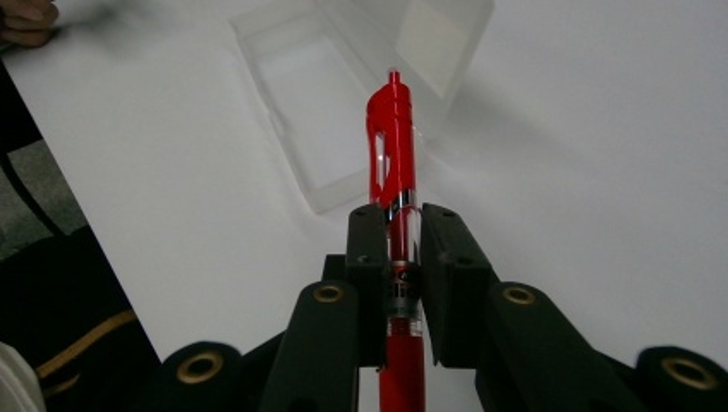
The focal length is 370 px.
Estimate the distance from the camera to the surface at (78, 368).
Options: 13.4 cm | 27.6 cm
27.6 cm
Estimate the distance from the camera to the surface at (534, 297).
Options: 6.6 cm | 10.0 cm | 15.2 cm
6.6 cm
Estimate the distance from the camera to the surface at (155, 296).
Options: 63.6 cm | 35.3 cm | 19.6 cm
19.6 cm
Estimate the distance from the camera to the surface at (282, 261).
Options: 8.9 cm | 19.5 cm
19.5 cm
Estimate the distance from the camera to the surface at (392, 141).
Options: 7.0 cm | 10.4 cm | 4.7 cm | 15.6 cm
10.4 cm
